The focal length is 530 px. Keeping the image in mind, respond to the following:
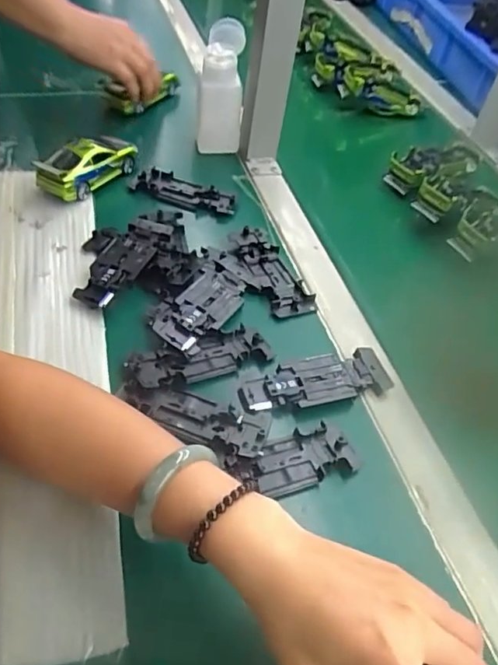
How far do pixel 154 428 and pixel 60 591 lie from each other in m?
0.125

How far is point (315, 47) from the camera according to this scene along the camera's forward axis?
0.976m

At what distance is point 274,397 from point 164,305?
0.459 ft

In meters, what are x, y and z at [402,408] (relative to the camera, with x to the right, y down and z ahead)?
(0.127, 0.070, 0.455)

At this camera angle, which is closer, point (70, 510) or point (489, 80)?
point (70, 510)

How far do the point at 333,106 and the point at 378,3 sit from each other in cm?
38.6

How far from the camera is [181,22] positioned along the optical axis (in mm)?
1128

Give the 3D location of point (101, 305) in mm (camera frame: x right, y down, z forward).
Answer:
(-137, -19, 483)

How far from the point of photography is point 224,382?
1.476 ft

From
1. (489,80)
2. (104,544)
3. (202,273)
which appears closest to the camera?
(104,544)

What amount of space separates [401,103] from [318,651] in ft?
2.634

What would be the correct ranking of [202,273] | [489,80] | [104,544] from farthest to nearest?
[489,80]
[202,273]
[104,544]

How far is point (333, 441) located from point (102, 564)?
0.640ft

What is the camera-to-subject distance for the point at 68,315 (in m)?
0.484

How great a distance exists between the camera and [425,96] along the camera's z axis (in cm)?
89.8

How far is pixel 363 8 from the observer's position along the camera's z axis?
1.178m

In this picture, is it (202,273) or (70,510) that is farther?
(202,273)

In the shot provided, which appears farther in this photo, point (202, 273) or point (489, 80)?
point (489, 80)

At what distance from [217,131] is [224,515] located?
2.040ft

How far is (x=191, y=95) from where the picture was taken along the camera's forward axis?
1123 millimetres

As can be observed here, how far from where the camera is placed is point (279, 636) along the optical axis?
0.240 metres

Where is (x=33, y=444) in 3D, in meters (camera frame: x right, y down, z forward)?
(-0.136, 0.072, 0.312)

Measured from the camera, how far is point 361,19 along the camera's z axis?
1.149 m
